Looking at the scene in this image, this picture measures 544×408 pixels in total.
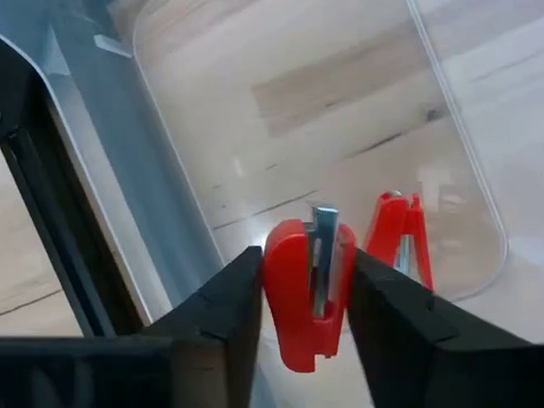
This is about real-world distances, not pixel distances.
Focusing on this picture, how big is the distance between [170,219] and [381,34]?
0.121 metres

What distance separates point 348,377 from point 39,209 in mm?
171

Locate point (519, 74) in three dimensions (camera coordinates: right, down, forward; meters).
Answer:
(0.094, -0.049, 0.139)

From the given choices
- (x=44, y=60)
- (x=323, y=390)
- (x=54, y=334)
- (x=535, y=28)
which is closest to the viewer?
(x=535, y=28)

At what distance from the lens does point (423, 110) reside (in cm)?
14.9

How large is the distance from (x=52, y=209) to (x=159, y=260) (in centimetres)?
6.2

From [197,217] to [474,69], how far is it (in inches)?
5.30

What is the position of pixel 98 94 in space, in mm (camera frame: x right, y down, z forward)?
(-78, -49, 164)

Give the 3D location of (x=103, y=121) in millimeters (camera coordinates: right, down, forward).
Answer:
(-75, -37, 164)

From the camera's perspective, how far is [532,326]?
0.492 ft

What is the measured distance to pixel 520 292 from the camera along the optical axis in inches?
5.88

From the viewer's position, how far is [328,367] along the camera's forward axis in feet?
0.575

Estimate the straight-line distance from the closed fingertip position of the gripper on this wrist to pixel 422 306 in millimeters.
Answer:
44

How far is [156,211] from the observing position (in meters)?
0.168

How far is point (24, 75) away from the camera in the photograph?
0.546ft

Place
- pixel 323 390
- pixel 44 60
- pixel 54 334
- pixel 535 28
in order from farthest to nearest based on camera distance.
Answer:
pixel 54 334 → pixel 323 390 → pixel 44 60 → pixel 535 28

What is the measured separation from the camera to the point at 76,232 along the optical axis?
17.8cm

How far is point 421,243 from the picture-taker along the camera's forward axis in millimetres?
146

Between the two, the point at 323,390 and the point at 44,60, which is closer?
the point at 44,60

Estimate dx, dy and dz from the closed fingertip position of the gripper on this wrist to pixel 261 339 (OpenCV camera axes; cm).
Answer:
(-1.5, 4.7, 7.3)

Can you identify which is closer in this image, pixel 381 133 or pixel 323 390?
pixel 381 133

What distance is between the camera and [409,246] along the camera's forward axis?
146 mm

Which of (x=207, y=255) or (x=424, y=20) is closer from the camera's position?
(x=424, y=20)

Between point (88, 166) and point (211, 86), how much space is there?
0.067 meters

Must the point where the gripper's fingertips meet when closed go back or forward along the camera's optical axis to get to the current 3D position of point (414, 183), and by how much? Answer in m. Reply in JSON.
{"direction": "forward", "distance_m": 0.045}

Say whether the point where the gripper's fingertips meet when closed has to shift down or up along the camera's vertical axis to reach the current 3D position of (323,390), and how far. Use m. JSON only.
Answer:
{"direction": "down", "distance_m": 0.071}
